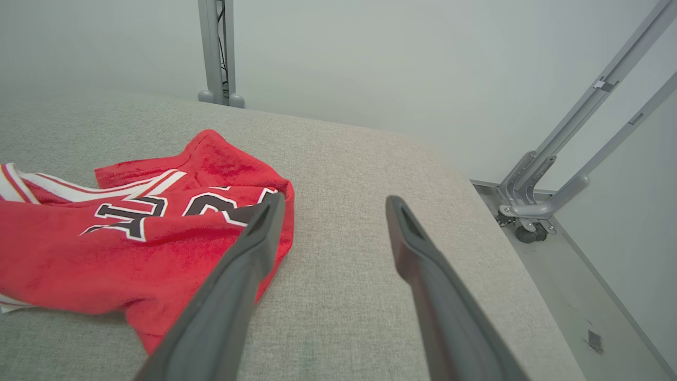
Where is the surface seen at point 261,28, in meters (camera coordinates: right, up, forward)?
(-0.178, 0.368, 0.593)

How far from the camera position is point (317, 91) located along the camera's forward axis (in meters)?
0.700

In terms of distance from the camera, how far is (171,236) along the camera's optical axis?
0.599ft

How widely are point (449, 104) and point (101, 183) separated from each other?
2.560 ft

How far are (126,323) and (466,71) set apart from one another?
0.814m

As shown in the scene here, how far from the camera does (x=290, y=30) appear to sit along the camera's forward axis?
0.599 meters

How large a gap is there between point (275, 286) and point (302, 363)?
6.1 centimetres

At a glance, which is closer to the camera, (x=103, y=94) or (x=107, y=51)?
(x=103, y=94)

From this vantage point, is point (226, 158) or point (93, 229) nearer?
point (93, 229)

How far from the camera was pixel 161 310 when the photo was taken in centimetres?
15.5

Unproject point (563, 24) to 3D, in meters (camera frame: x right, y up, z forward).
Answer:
(0.556, 0.402, 0.607)

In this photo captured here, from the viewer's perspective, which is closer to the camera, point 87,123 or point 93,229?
point 93,229

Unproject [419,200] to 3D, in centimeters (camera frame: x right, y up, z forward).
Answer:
(10.6, -1.7, 33.6)

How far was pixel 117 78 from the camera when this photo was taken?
62.7cm

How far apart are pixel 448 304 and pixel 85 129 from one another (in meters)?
0.420

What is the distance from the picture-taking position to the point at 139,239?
17.4 centimetres

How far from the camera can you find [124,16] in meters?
0.544

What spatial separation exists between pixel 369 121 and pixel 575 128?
64.3 cm

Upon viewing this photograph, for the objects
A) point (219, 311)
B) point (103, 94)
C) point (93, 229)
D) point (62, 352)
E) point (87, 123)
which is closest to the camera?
point (219, 311)

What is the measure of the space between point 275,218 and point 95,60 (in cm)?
81.7

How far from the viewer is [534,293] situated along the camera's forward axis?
27.2cm

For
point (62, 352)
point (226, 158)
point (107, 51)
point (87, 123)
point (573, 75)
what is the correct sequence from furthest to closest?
point (573, 75) > point (107, 51) > point (87, 123) > point (226, 158) > point (62, 352)

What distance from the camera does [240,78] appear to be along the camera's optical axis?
0.666 metres
